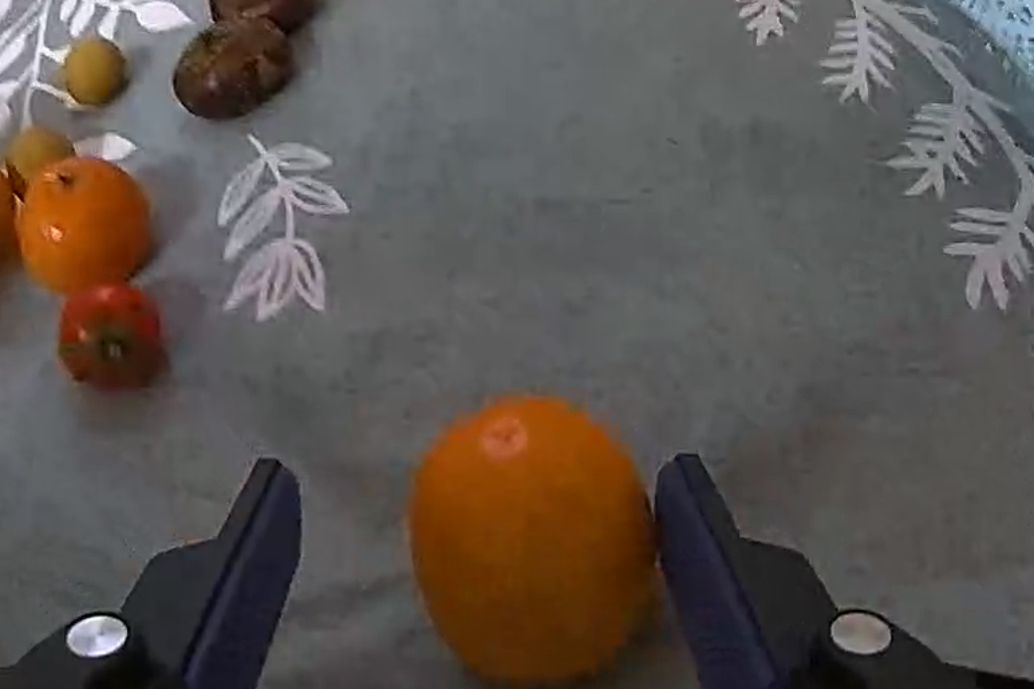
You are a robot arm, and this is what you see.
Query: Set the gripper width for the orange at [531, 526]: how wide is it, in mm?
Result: 30
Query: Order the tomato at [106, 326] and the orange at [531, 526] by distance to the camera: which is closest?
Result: orange
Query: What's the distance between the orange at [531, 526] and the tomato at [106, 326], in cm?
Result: 12.6
